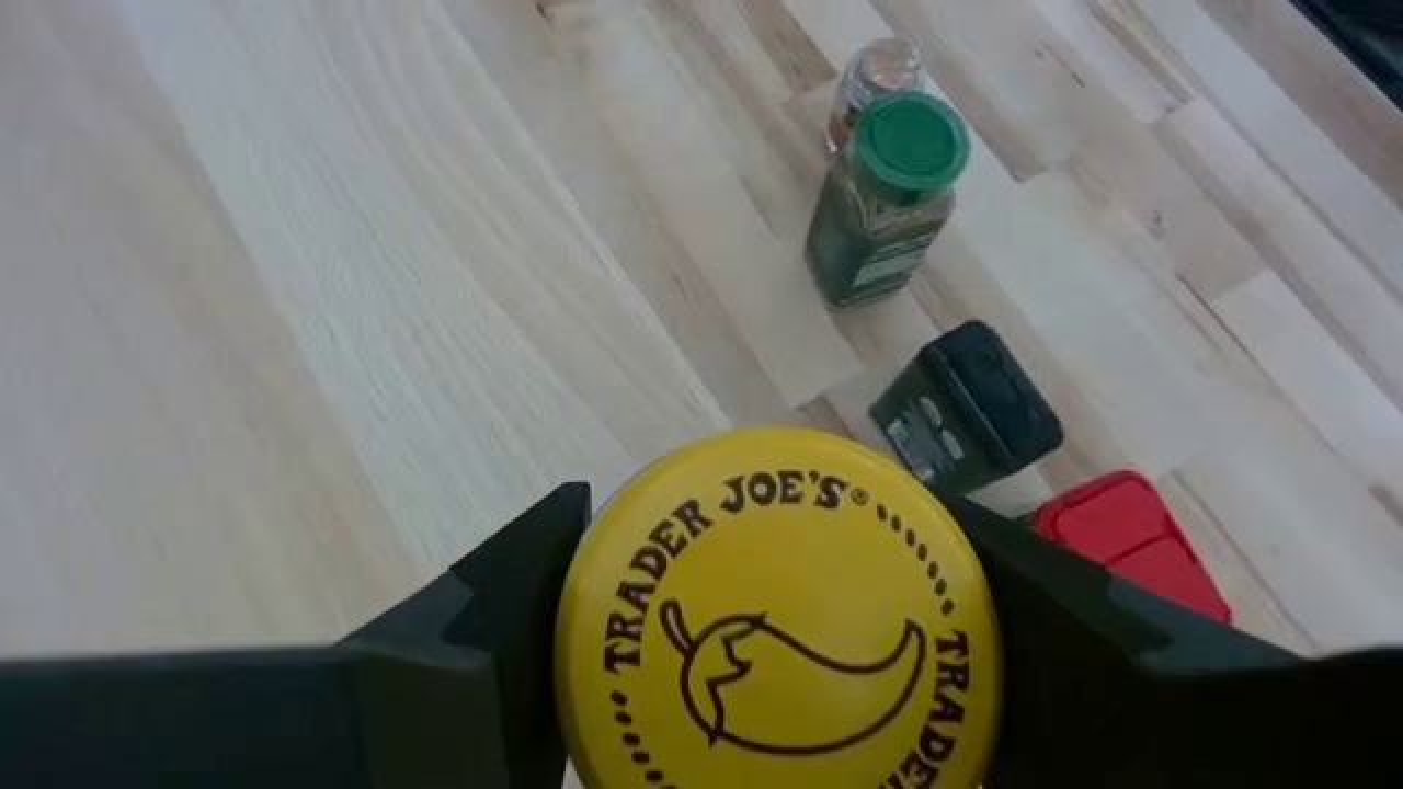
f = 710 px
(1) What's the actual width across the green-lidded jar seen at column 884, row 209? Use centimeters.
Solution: About 5.1 centimeters.
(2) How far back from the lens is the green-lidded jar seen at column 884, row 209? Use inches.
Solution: Roughly 11.0 inches from the viewpoint.
